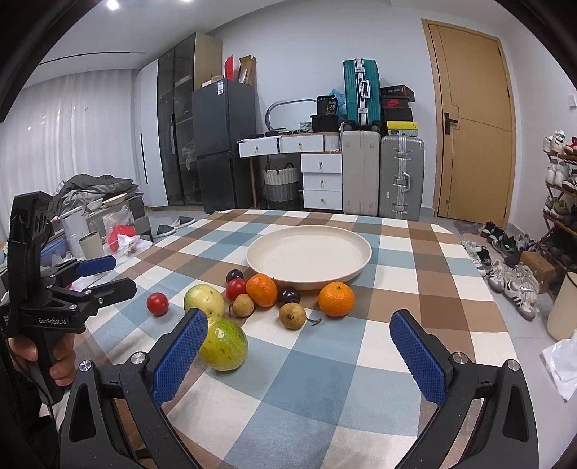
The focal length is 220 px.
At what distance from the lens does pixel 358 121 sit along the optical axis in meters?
1.535

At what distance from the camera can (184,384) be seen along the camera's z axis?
162 millimetres

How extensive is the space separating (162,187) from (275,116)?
74.79 inches

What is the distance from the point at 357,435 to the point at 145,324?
0.280 metres

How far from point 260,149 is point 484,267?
1981mm

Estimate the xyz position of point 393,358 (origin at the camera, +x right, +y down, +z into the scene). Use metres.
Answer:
(0.092, 0.106, 0.183)

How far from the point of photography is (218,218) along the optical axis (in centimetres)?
62.4

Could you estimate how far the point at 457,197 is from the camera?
70.77 inches

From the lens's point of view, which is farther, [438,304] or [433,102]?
[433,102]

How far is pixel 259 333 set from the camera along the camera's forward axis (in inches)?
9.06

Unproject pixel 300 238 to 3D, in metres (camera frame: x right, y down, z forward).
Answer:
(0.003, -0.022, 0.434)

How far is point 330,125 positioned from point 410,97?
77.5 cm

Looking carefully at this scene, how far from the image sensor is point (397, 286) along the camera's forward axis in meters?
0.288

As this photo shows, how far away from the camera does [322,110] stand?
1584 mm

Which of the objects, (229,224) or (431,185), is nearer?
(229,224)

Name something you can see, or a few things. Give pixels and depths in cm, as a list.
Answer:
- checked cloth (324, 360): 19.2 cm
- cream plate (360, 269): 29.0 cm

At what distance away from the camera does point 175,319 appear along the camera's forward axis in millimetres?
245

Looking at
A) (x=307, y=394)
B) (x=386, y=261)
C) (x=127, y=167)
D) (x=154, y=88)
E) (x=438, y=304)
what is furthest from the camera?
(x=127, y=167)
